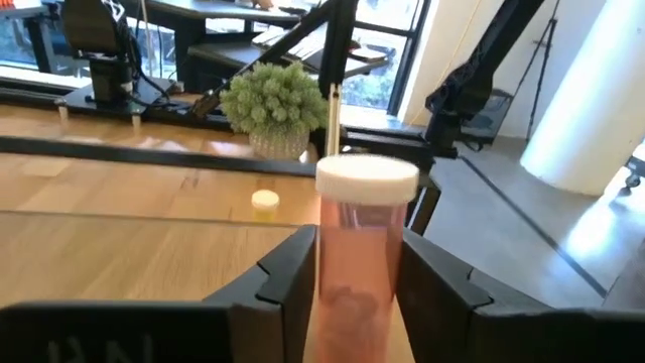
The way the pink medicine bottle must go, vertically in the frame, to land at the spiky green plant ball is up.
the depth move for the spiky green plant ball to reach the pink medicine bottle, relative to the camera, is closer
